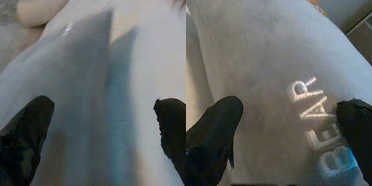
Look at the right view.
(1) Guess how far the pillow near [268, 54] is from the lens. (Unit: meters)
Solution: 0.136
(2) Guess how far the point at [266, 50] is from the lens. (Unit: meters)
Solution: 0.138
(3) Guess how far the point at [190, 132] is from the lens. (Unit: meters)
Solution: 0.066
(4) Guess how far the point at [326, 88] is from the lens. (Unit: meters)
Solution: 0.111
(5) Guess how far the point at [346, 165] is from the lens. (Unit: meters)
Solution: 0.088
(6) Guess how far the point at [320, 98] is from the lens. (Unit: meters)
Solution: 0.108
